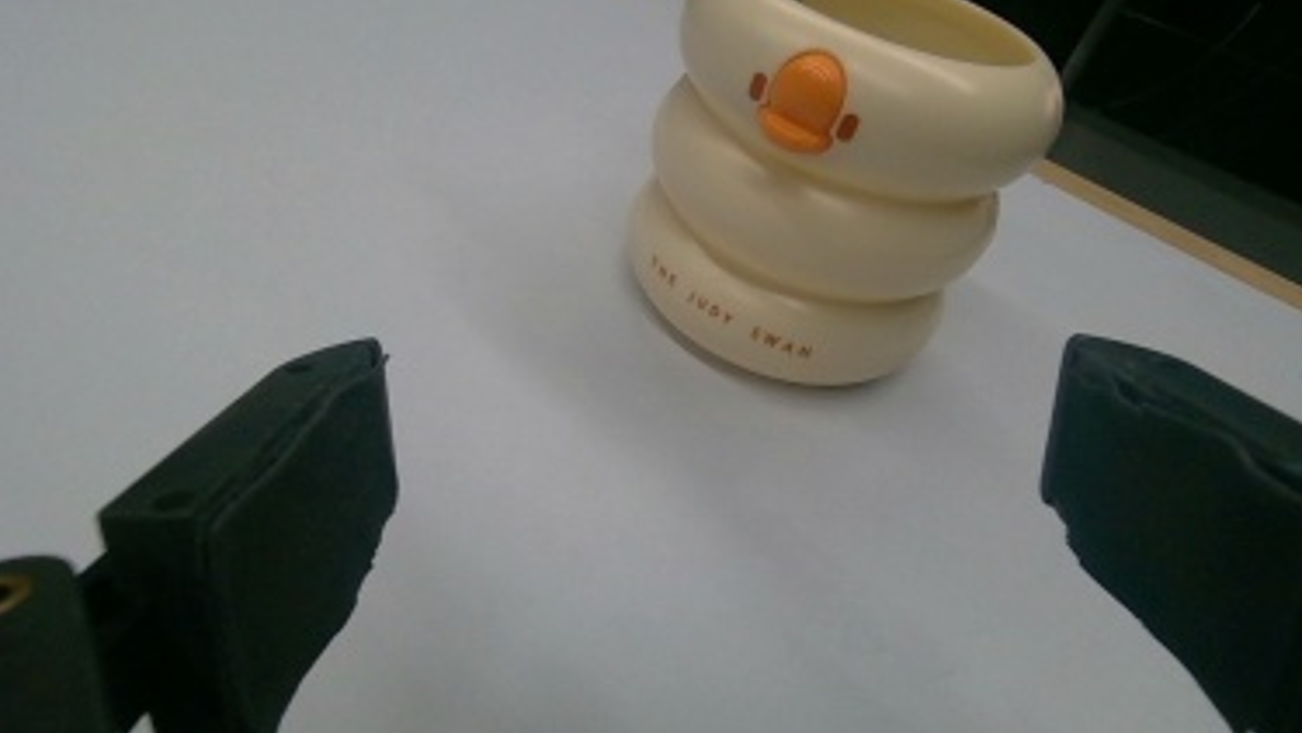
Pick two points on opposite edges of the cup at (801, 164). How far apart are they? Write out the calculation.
Actual size ≈ 9.5 cm
Edge pixels: (658, 117), (994, 229)
Size in pixels = √((994 - 658)² + (229 - 117)²) = 354 px
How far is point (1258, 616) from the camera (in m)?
0.064
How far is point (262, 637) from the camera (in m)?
0.064
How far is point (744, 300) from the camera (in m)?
0.203
